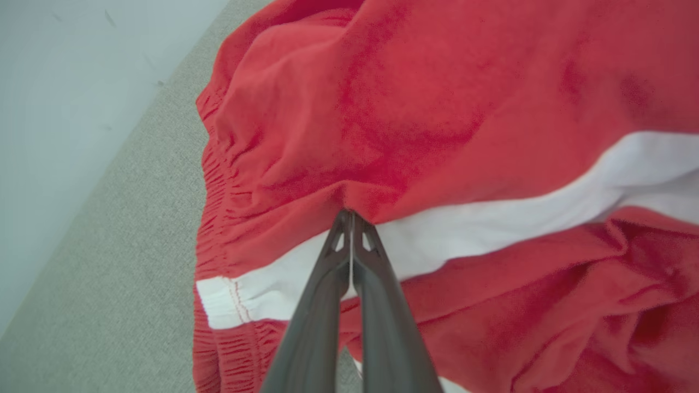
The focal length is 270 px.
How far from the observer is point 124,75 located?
0.320 metres

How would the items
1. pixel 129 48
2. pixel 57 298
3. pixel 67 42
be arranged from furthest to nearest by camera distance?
pixel 129 48, pixel 67 42, pixel 57 298

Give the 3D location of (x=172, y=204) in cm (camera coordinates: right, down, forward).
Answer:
(-12.5, 1.1, 19.1)

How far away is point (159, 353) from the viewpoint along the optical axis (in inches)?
6.32

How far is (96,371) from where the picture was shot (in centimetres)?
17.4

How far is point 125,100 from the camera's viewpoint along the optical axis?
33.5cm

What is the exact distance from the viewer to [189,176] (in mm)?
194

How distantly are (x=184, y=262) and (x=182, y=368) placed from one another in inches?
2.43

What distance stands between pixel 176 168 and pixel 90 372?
6.10 inches

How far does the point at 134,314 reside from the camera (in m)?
0.175

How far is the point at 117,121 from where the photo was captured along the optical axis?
342 mm

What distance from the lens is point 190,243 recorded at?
17.5 cm

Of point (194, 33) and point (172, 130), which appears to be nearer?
point (172, 130)

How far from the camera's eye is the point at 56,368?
0.632 ft

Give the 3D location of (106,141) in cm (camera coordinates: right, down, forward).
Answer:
(-31.7, -6.3, 34.3)

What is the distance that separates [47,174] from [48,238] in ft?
0.330

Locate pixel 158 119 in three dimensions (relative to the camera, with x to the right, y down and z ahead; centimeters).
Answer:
(-16.8, -6.2, 23.7)

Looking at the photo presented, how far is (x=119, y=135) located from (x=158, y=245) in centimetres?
26.7

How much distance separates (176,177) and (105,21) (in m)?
0.235

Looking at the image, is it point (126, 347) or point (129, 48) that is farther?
point (129, 48)

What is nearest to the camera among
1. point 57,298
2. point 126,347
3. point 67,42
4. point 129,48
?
point 126,347

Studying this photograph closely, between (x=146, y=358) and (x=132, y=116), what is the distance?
1.057ft

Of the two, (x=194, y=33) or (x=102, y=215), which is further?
(x=194, y=33)
